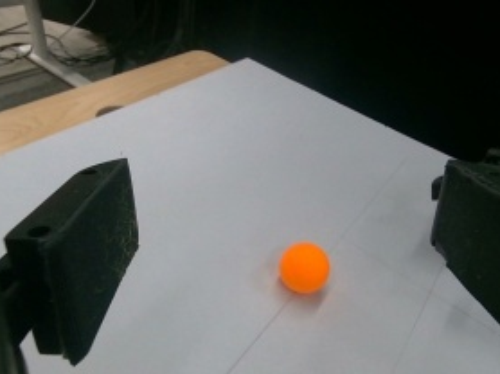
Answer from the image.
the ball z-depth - 12 inches
